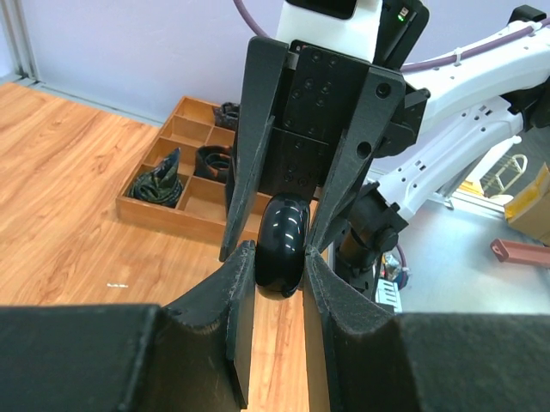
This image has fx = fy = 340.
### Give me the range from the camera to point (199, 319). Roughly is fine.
Approximately 7 centimetres

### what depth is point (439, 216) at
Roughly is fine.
Approximately 77 centimetres

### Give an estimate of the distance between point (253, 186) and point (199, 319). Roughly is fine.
Approximately 12 centimetres

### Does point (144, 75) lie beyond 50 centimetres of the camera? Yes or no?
Yes

